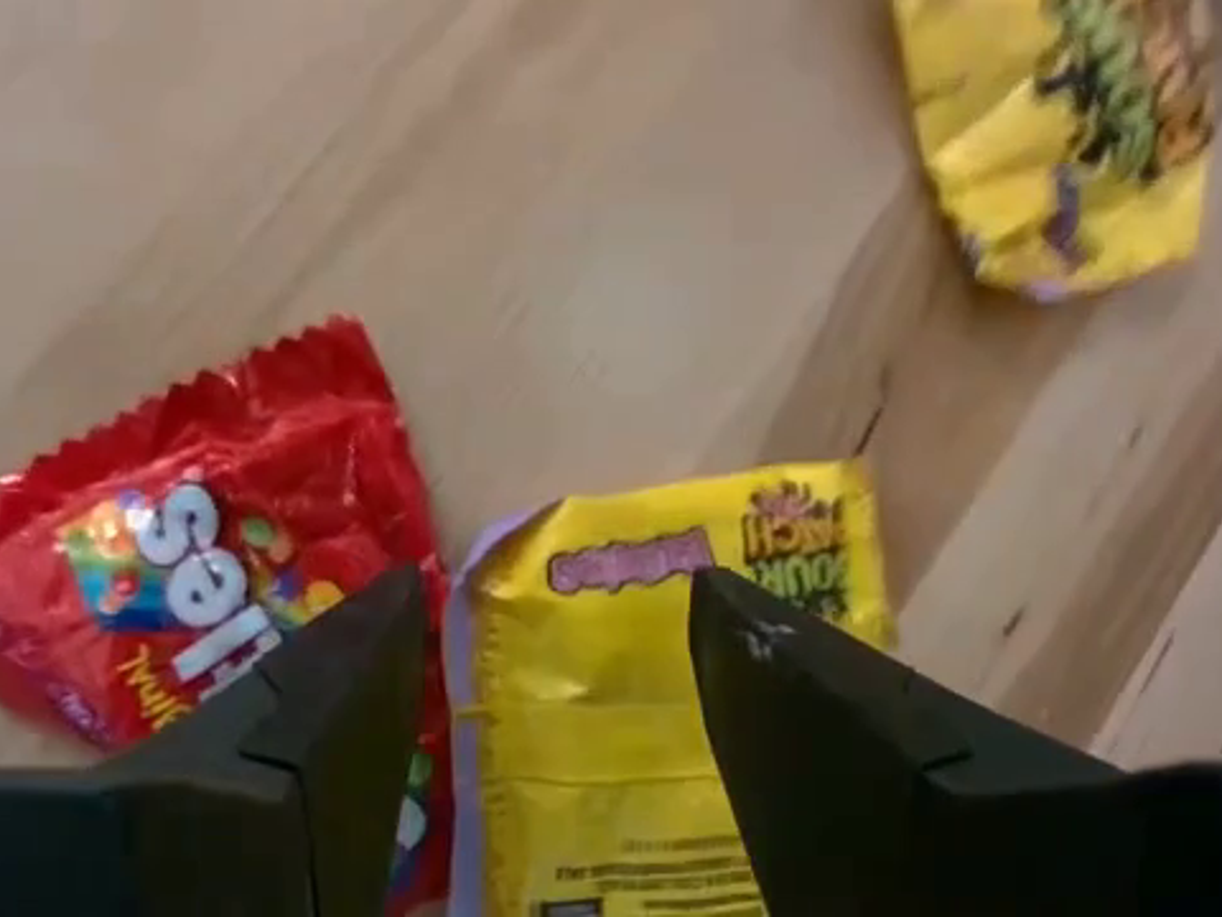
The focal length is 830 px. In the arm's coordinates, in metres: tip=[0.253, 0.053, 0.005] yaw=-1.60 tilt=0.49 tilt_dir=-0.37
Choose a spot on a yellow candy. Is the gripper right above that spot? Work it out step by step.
Yellow candy: at (665, 666)
Spot straight below the gripper: (565, 609)
Offset right in the image ≈ 0.013 m
Offset up in the image ≈ -0.008 m
Image right, in the arm's axes = (cos(yaw), sin(yaw)) = (cos(-1.60), sin(-1.60)) = (-0.029, -1.000)
Image up, in the arm's axes = (-sin(yaw), cos(yaw)) = (1.000, -0.029)
Move = offset right × image right + offset up × image up = 0.013 × (-0.029, -1.000) + (-0.008) × (1.000, -0.029) = (-0.008, -0.013) m
Target = tip + move = (0.253, 0.053) + (-0.008, -0.013) = (0.245, 0.040) m
Length of the move = √((-0.008)² + (-0.013)²) = 0.015 m
Lined up (within 0.02 m)? 0.015 < 0.02, so yes
